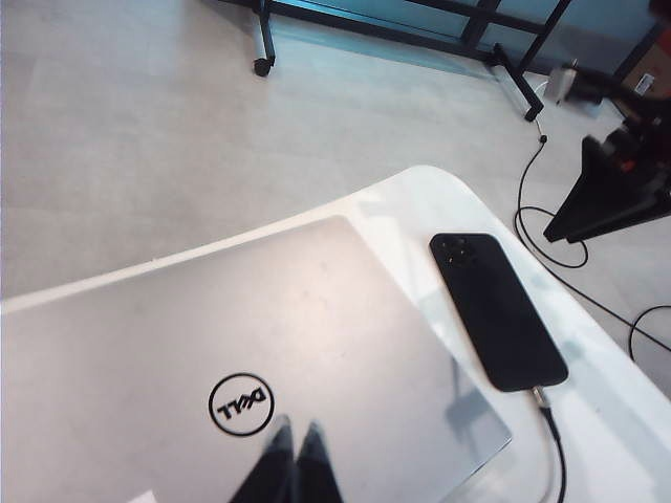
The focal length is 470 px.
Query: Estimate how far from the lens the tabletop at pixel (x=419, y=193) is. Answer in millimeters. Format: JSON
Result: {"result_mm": 521}
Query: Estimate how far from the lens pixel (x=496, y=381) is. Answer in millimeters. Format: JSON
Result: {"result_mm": 388}
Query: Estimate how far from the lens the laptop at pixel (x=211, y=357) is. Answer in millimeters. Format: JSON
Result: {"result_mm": 310}
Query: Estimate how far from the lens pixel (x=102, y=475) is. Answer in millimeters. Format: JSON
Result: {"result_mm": 251}
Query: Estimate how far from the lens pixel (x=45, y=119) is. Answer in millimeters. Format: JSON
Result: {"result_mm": 1335}
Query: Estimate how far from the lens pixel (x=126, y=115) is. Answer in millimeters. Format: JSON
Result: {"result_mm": 1445}
